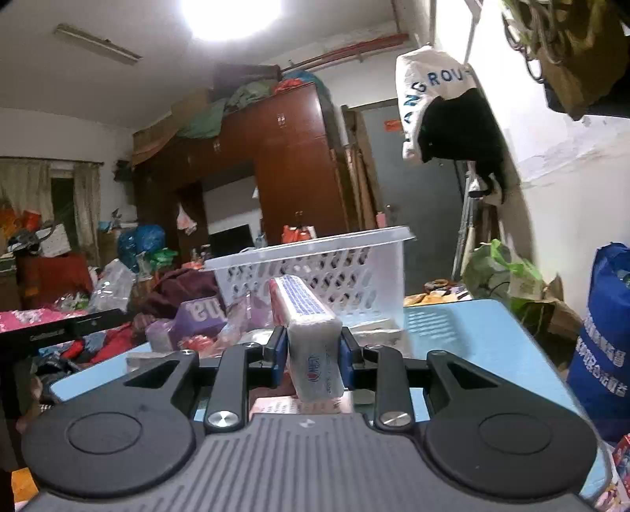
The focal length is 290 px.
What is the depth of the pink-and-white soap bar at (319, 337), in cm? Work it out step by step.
True size ~ 2.2 cm
Edge pixels: (288, 343), (340, 334)
Size in the image = sqrt((340 - 288)**2 + (343 - 334)**2) = 53 px
Depth = focal length * true size / size in the image = 290 * 2.2 / 53 = 12.0 cm
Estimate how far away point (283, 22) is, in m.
2.301
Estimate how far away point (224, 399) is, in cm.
6.5
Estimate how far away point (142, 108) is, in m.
3.214
